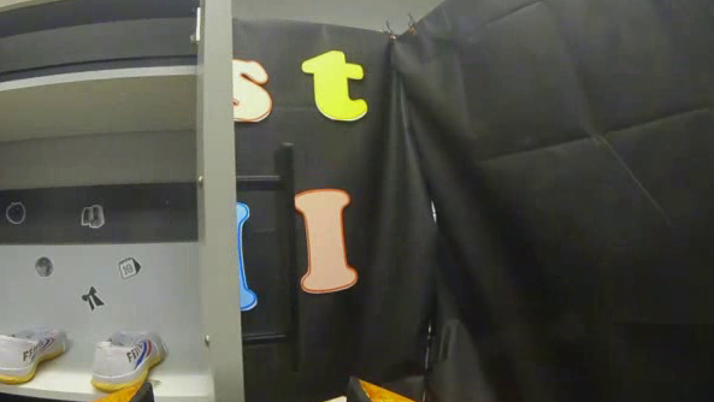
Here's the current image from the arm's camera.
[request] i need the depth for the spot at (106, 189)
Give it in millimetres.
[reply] 622
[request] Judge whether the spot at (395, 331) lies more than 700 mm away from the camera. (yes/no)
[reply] Yes.
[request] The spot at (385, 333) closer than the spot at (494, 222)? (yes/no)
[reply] No.
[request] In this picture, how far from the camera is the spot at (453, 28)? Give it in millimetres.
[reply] 1074
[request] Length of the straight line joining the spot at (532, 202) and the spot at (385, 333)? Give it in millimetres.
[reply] 651
